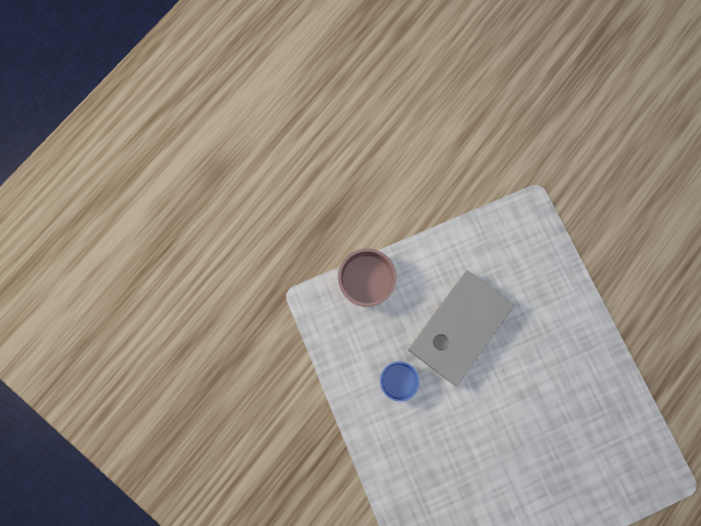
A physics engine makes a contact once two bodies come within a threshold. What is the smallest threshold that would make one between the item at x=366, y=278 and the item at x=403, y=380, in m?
0.056
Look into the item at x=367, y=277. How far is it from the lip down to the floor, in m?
0.018
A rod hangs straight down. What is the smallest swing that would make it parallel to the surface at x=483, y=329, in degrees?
90
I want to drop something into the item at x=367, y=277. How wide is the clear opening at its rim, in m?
0.051
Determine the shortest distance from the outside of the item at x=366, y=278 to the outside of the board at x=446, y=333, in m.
0.045
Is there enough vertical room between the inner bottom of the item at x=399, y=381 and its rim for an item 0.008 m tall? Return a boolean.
True
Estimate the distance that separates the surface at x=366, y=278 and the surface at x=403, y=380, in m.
0.106
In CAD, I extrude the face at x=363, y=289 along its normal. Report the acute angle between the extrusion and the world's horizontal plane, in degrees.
90
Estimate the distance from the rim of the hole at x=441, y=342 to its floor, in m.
0.007
